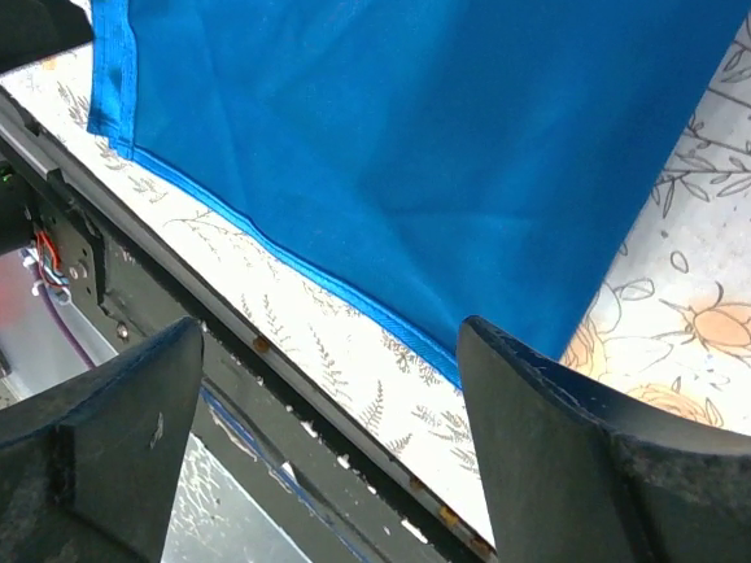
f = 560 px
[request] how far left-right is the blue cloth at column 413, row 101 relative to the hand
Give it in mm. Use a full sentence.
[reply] The lateral offset of the blue cloth at column 413, row 101 from the gripper fingertips is 26 millimetres to the right.
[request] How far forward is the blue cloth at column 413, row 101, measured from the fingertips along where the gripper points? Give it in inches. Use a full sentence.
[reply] In the pointing direction, the distance still to close between the jaws and the blue cloth at column 413, row 101 is 3 inches.
